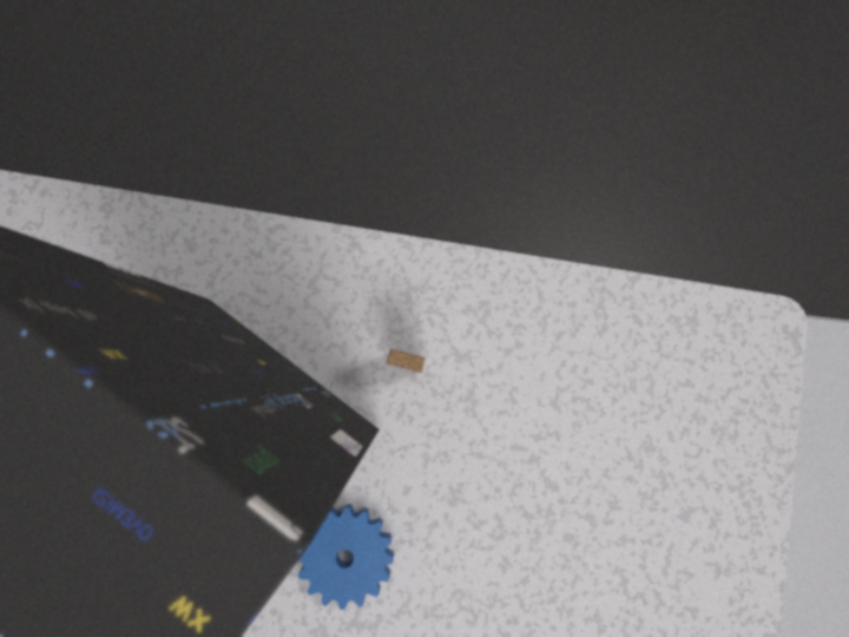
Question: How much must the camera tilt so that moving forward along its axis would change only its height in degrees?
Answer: approximately 6°

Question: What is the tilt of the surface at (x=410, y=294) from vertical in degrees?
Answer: approximately 90°

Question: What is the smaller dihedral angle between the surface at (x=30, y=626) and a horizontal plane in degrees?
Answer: approximately 0°

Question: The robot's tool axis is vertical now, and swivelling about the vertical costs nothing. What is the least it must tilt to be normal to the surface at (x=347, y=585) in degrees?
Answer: approximately 0°

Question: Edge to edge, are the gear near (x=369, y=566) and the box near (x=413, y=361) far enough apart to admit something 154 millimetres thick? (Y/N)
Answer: N

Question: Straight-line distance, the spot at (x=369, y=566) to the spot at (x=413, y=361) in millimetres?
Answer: approximately 122 millimetres

